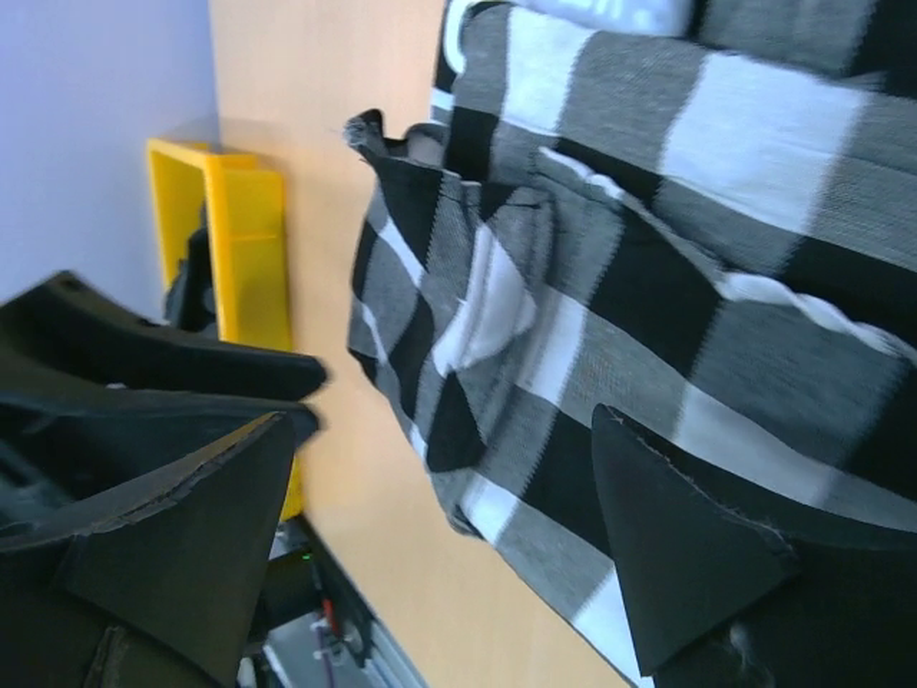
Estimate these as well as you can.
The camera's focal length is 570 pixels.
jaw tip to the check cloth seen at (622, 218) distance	3 inches
